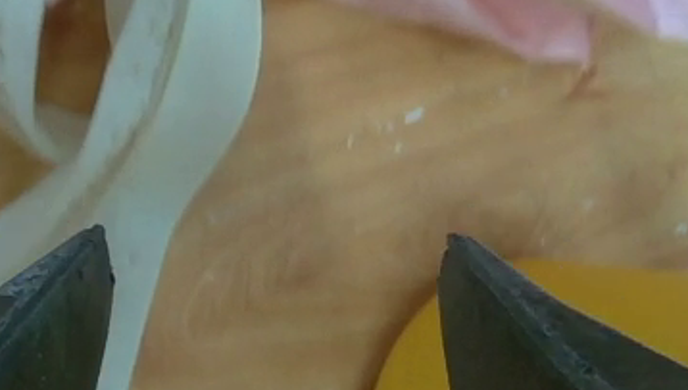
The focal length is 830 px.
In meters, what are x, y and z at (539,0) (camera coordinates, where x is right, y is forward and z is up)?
(0.062, 0.271, 0.063)

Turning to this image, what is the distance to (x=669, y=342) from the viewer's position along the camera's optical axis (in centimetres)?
19.3

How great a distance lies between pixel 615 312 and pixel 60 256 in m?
0.147

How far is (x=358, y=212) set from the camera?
0.281 meters

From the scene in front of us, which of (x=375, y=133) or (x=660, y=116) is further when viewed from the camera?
(x=660, y=116)

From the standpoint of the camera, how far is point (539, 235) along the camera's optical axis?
31.1cm

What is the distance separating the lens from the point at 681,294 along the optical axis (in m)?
0.212

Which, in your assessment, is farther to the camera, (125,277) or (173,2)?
(125,277)

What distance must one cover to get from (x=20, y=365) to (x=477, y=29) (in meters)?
0.198

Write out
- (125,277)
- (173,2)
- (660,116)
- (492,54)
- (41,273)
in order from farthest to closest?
1. (660,116)
2. (492,54)
3. (125,277)
4. (173,2)
5. (41,273)

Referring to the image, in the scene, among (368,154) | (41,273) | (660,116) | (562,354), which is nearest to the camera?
(562,354)

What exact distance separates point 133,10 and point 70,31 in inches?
2.01

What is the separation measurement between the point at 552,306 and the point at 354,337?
0.171 metres

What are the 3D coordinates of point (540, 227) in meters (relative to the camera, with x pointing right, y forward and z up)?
(0.071, 0.312, -0.012)

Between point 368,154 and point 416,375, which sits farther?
point 368,154

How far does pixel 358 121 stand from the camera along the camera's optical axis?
28.2cm

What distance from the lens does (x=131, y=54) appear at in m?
0.203

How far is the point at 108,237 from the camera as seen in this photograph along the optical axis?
9.19 inches

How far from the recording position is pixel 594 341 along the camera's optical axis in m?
0.100

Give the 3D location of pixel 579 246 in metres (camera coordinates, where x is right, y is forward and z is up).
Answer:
(0.087, 0.318, -0.019)

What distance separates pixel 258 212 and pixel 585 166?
5.17 inches

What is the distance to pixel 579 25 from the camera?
28.0 cm

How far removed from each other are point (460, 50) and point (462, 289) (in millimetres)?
184
